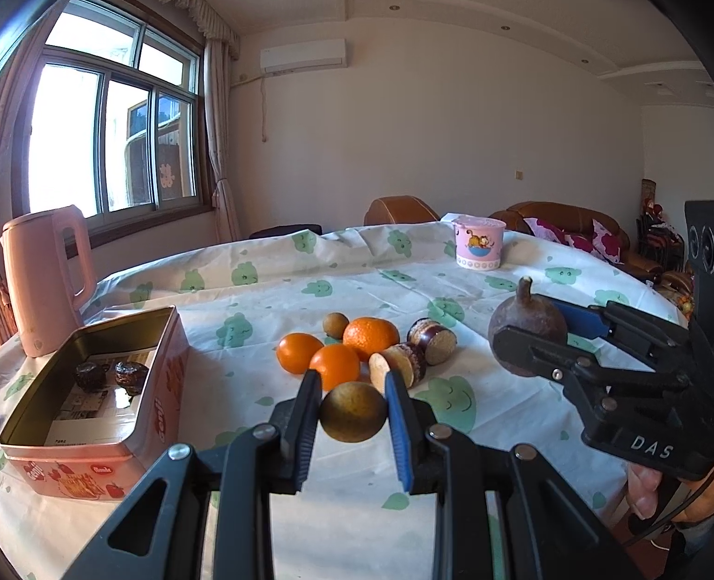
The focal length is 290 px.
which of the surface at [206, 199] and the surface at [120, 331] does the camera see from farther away The surface at [206, 199]
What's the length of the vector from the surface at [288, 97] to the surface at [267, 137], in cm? 44 centimetres
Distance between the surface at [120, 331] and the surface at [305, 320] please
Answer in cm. 22 centimetres
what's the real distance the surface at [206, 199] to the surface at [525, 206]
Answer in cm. 290 centimetres
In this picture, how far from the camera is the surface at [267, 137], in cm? 226 centimetres
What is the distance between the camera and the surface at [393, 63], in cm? 202 centimetres
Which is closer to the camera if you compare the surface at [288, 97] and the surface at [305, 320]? The surface at [305, 320]
